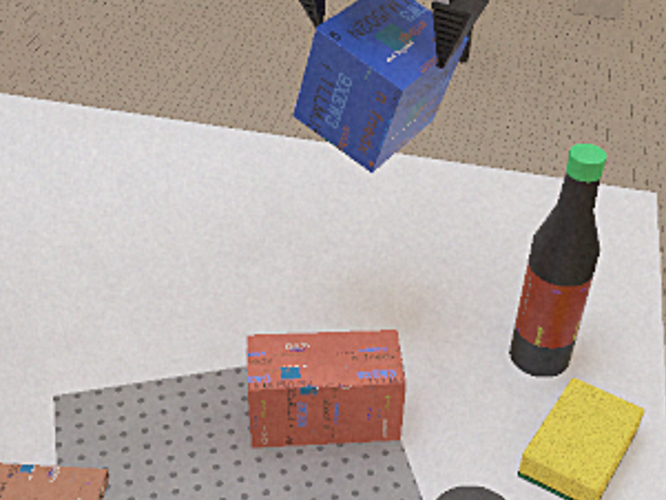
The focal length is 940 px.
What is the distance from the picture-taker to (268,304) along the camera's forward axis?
952mm

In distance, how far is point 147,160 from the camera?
45.10 inches

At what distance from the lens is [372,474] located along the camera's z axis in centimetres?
78.3

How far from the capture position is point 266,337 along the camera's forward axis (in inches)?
31.68

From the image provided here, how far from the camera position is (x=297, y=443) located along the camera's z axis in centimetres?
80.4

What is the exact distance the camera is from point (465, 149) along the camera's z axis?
2775 millimetres

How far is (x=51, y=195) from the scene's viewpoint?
1.086 meters

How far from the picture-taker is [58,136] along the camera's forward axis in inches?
46.49

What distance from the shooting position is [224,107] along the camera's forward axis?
2916mm
